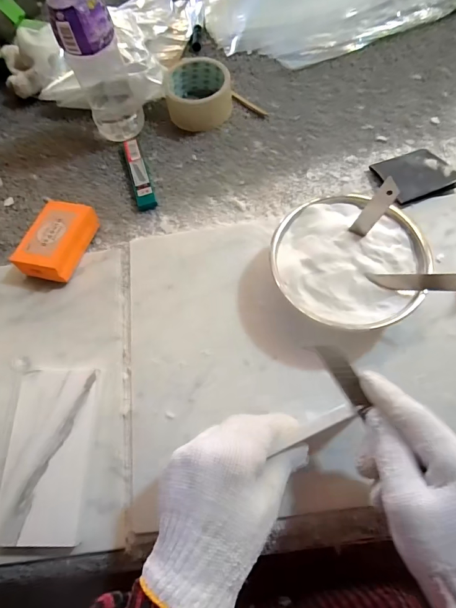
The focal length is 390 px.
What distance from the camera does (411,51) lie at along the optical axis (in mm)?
576

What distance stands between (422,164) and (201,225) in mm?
275

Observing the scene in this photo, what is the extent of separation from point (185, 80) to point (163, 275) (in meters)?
0.31

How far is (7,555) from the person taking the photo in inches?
13.17

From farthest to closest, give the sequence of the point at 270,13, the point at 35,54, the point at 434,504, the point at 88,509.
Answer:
the point at 270,13 → the point at 35,54 → the point at 88,509 → the point at 434,504

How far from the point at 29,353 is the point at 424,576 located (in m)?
0.39

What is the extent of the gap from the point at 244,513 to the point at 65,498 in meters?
0.18

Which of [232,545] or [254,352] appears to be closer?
[232,545]

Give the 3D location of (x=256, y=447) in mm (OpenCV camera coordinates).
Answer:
(19, 98, 263)

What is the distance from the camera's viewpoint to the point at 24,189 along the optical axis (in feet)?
1.68

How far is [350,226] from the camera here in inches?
15.24

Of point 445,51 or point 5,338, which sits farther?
point 445,51

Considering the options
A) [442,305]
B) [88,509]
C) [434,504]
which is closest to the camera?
[434,504]

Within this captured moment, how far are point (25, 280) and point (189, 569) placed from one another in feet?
1.15

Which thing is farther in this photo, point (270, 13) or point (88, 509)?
point (270, 13)

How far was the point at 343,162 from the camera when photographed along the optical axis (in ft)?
1.63

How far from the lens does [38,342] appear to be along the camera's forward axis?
41.3 centimetres

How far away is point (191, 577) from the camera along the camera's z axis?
22.9 cm

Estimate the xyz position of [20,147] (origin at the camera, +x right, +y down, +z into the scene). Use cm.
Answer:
(-29.4, -22.3, 54.8)

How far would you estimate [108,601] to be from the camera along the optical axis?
0.25 m

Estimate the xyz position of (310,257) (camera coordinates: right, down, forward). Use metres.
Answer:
(0.079, -0.045, 0.374)

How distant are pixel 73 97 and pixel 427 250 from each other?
515mm

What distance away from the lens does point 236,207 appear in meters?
0.48
